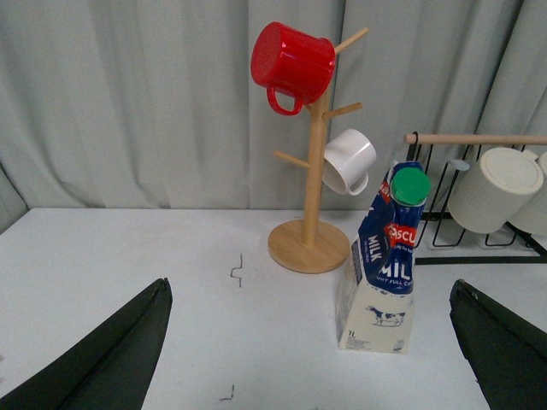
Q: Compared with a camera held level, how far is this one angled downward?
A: 30 degrees
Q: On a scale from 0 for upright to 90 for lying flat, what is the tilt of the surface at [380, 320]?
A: 12 degrees
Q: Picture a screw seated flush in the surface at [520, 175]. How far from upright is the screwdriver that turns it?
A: 26 degrees
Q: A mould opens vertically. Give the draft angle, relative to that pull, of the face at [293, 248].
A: 87 degrees
